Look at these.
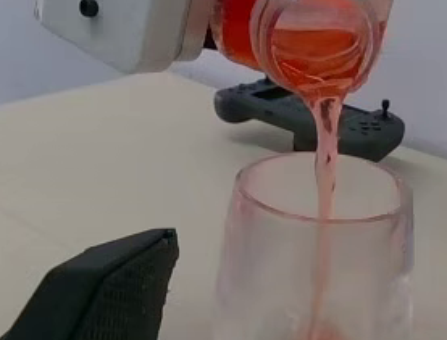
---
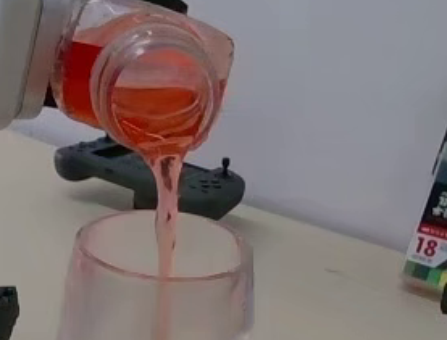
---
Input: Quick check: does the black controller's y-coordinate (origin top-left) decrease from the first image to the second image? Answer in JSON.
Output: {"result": "no"}
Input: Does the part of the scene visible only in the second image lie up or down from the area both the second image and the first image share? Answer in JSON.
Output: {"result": "up"}
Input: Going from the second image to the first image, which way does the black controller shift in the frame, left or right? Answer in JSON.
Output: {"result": "right"}
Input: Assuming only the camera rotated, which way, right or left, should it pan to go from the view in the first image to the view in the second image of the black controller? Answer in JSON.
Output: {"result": "right"}
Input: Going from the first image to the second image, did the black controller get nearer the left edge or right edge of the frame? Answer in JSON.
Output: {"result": "left edge"}
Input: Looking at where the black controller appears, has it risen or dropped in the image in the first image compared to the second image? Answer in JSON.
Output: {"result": "risen"}
